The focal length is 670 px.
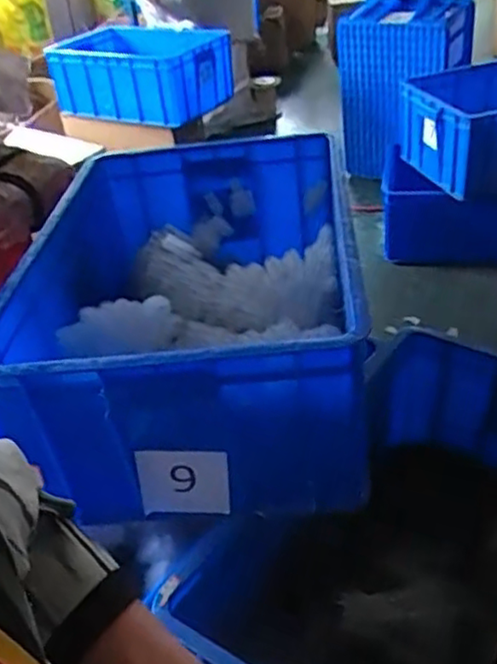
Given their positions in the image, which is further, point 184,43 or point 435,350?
point 184,43

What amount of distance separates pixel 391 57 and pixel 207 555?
204.0 cm

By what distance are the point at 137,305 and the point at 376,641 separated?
1.616ft

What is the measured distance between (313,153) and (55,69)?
1907mm

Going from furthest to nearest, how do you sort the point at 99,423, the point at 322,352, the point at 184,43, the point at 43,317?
the point at 184,43 > the point at 43,317 > the point at 99,423 > the point at 322,352

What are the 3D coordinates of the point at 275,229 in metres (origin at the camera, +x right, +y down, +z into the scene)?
(0.045, -0.169, 1.116)

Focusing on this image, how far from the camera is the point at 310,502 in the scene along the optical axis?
29.28 inches

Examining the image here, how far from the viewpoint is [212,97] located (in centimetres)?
263.9

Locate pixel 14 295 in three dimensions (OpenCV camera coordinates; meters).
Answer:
(-0.292, -0.045, 0.845)

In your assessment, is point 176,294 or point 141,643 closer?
point 141,643

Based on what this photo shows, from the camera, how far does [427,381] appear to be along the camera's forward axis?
1008 mm

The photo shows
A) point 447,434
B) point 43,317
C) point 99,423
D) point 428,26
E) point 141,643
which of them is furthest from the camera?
point 428,26

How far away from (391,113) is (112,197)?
140.7cm

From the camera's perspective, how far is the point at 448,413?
99.1 centimetres

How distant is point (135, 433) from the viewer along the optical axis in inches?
27.53

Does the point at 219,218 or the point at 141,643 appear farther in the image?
the point at 219,218

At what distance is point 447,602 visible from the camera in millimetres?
752

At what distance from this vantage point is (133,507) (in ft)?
2.520

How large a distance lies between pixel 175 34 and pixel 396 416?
7.029ft

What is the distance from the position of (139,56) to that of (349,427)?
6.857 ft

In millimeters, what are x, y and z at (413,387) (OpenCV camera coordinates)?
(251, 84, 1008)

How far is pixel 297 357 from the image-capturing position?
619 millimetres

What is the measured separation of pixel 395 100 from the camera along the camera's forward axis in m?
2.185
